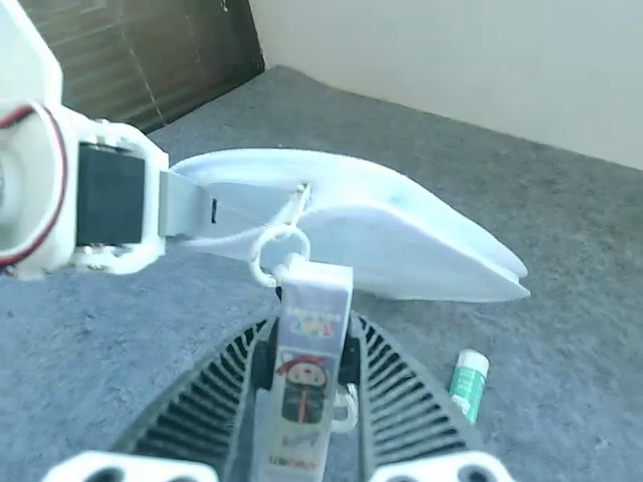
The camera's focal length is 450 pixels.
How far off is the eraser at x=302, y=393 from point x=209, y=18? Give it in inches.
Approximately 29.1 in.
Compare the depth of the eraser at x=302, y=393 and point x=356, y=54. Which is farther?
It would be point x=356, y=54.
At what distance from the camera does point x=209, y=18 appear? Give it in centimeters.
The depth is 71.6 cm.
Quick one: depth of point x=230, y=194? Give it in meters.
Looks like 0.208 m.
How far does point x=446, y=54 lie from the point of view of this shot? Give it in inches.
Point x=446, y=54 sits about 20.2 in away.
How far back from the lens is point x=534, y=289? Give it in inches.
Depth: 13.7 in.
